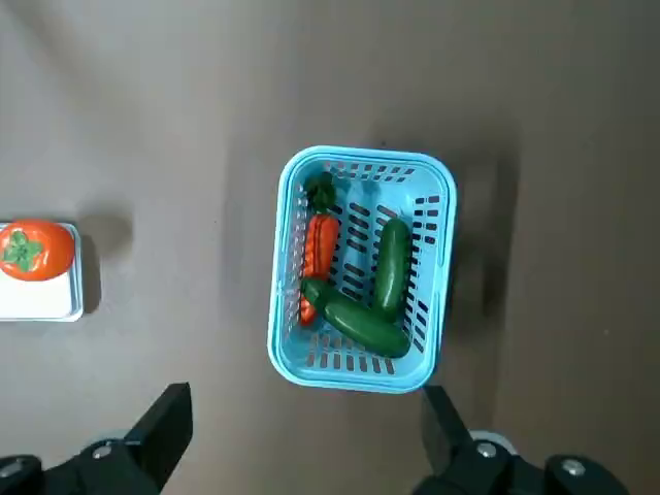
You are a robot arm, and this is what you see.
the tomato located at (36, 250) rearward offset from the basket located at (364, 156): 6.9 centimetres
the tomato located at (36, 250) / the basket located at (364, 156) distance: 43.6 centimetres
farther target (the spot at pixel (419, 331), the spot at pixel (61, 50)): the spot at pixel (61, 50)
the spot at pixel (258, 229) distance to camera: 60.2 centimetres
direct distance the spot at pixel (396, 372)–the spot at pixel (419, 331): 6.0 centimetres
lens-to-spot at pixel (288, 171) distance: 43.8 centimetres
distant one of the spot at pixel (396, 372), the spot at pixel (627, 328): the spot at pixel (627, 328)
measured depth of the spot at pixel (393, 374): 48.0 centimetres
